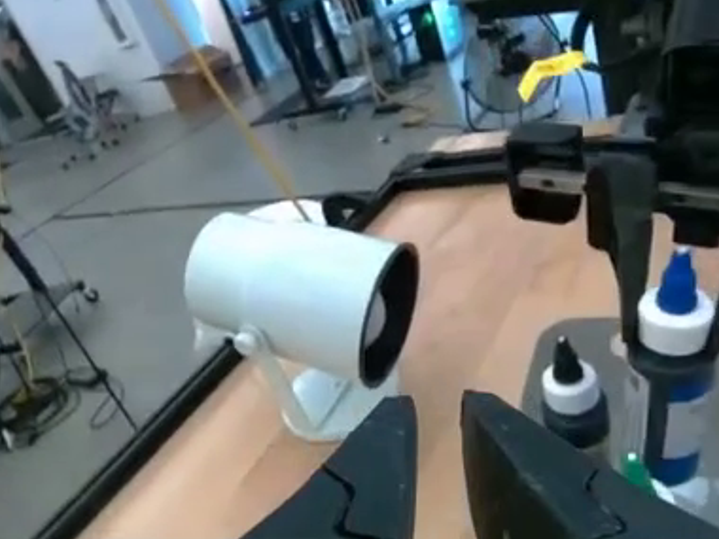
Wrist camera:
1. I need the approach-axis distance from the fingertips to the black-tipped bottle at (574,399).
Still 17.9 cm.
2. Left or right of the claw is the black-tipped bottle at (574,399)?
Right.
